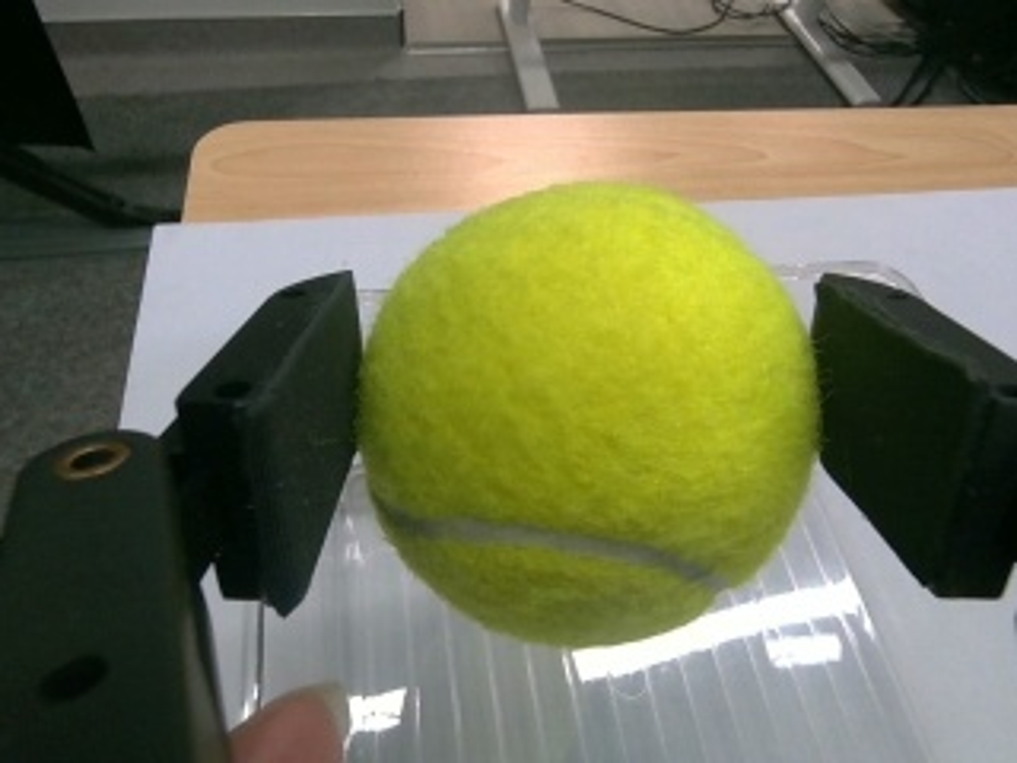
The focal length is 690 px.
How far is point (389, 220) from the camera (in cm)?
28.3
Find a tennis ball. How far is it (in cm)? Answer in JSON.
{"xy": [589, 383], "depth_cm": 6.8}
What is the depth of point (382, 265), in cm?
26.7
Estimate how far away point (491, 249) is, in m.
0.08
